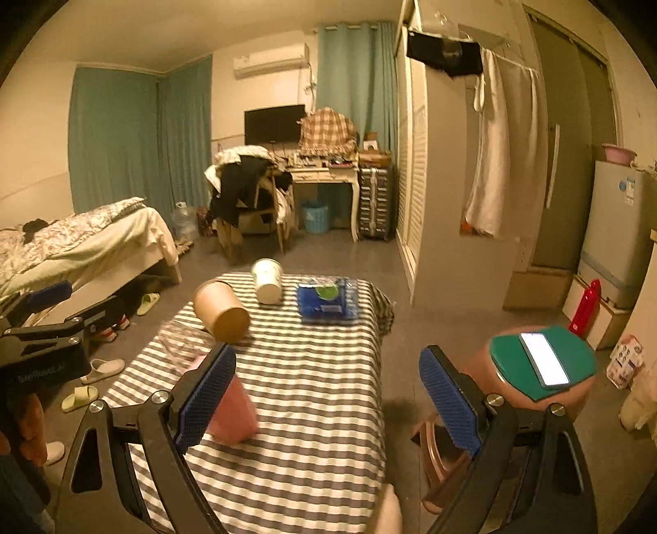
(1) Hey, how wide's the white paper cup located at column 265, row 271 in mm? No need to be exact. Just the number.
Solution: 57
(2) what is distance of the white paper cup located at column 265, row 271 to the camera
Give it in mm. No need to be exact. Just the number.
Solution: 527
